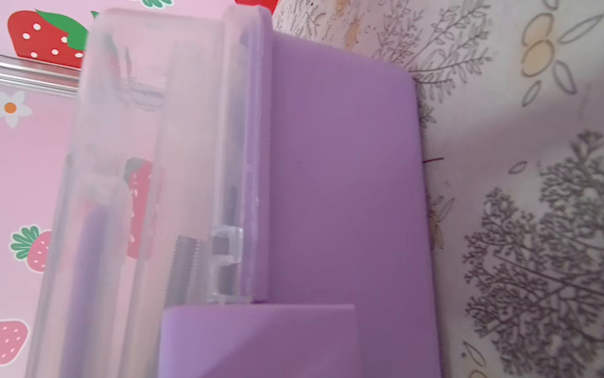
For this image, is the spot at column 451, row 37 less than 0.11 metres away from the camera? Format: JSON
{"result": false}
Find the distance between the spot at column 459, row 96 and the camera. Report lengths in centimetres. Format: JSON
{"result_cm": 14.6}
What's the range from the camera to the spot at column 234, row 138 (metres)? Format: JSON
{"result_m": 0.120}
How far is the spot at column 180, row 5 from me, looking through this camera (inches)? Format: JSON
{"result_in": 20.2}
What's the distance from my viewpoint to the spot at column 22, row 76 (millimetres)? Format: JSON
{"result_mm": 625}
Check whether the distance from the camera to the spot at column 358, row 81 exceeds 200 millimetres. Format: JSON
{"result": false}
